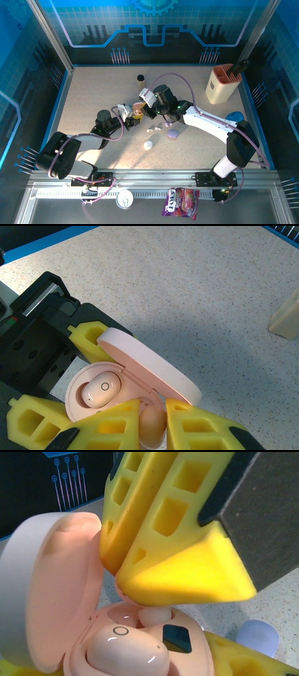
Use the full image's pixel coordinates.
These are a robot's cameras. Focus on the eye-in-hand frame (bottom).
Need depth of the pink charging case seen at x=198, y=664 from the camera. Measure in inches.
2.4in.
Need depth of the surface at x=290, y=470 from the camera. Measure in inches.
2.1in.
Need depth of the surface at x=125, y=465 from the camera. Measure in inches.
3.4in.
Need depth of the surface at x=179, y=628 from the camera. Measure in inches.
3.0in.
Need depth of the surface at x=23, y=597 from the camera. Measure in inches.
1.6in.
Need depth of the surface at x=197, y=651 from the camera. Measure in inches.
2.6in.
